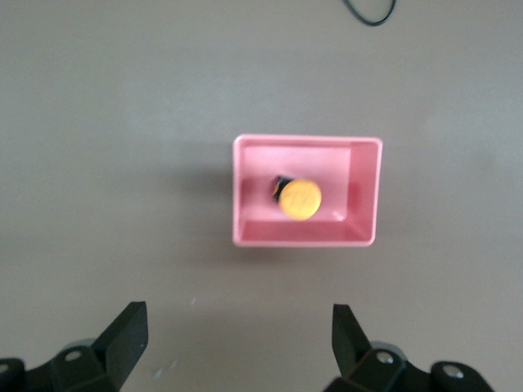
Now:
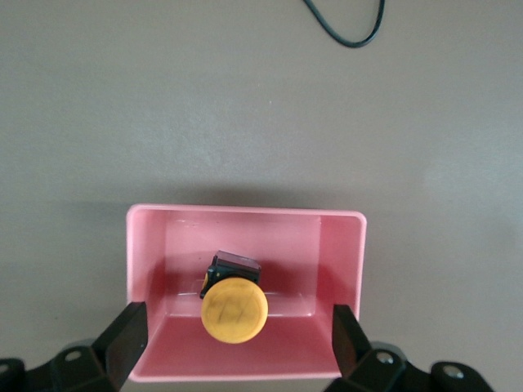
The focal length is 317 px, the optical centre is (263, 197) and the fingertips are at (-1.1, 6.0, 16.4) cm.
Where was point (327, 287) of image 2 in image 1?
[354, 197]
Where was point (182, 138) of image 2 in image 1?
[254, 96]
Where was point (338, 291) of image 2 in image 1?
[362, 196]
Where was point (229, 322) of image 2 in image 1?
[297, 206]
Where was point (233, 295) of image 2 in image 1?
[300, 189]
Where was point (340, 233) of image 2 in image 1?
[363, 155]
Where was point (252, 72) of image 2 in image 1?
[301, 47]
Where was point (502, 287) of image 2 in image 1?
[483, 200]
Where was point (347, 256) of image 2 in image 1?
[368, 172]
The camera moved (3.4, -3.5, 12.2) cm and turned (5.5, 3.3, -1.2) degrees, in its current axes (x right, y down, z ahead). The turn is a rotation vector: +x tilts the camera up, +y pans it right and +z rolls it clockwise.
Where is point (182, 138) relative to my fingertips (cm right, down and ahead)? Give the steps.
In image 1: (254, 96)
Lens distortion: small
Without the rotation = (254, 96) rotated by (-5.5, -3.3, 1.2) degrees = (238, 128)
Disparity in x = 238 − 182 = 56 px
Pixels from centre = 238 − 263 = -25 px
Depth = (focal length × move right − pixels from centre × move ahead) ÷ disparity = (317 × 3.4 − (-25) × 12.2) ÷ 56 = (1077.8 − (-305)) ÷ 56 = 1382.8 ÷ 56 = 24.7 cm
Right of the camera = (x − centre x) × depth ÷ focal length = (182 − 263) × 24.7 ÷ 317 = -6.3 cm
Down from the camera = (y − centre y) × depth ÷ focal length = (138 − 197) × 24.7 ÷ 317 = -4.6 cm
From the fingertips = (right, down, depth) − fingertips = (-6.3, -4.6, 24.7) − (-1.1, 6.0, 16.4) = (-5.2, -10.6, 8.3) cm
Between the fingers? no
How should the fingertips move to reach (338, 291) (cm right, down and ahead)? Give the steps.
In image 1: (362, 196)
Lens distortion: small
Without the rotation = (362, 196) rotated by (-5.5, -3.3, 1.2) degrees = (342, 228)
Disparity in y = 228 − 291 = -63 px
Pixels from centre = 228 − 197 = 31 px
Depth = (focal length × move down − pixels from centre × move ahead) ÷ disparity = (317 × (-3.5) − 31 × 12.2) ÷ (-63) = (-1109.5 − 378.2) ÷ (-63) = -1487.7 ÷ (-63) = 23.6 cm
Right of the camera = (x − centre x) × depth ÷ focal length = (338 − 263) × 23.6 ÷ 317 = 5.6 cm
Down from the camera = (y − centre y) × depth ÷ focal length = (291 − 197) × 23.6 ÷ 317 = 7.0 cm
From the fingertips = (right, down, depth) − fingertips = (5.6, 7.0, 23.6) − (-1.1, 6.0, 16.4) = (6.7, 1.0, 7.2) cm
Between the fingers? no
